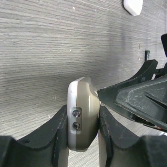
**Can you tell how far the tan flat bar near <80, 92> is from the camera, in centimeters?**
11.1 cm.

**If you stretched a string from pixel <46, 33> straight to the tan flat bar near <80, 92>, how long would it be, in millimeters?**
Roughly 107 mm.

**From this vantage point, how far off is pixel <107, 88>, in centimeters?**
About 22.7 cm from the camera.

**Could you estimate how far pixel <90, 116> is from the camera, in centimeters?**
11.2 cm or so.

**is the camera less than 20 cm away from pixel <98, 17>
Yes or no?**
No.

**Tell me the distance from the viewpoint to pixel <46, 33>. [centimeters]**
Approximately 19.1 cm.

